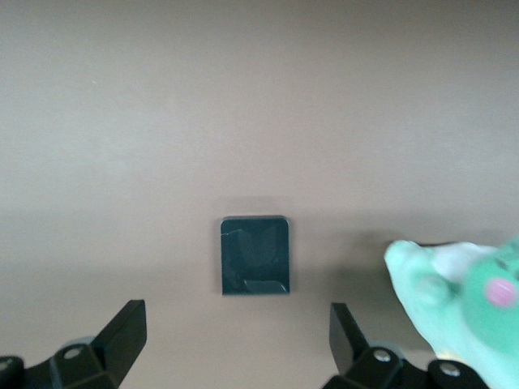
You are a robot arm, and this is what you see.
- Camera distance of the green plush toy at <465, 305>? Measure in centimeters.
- Roughly 22.6 cm
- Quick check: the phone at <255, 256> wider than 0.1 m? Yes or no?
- No
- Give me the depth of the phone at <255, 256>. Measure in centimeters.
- Roughly 34.1 cm
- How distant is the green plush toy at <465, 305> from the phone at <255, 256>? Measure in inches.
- Roughly 7.6 in
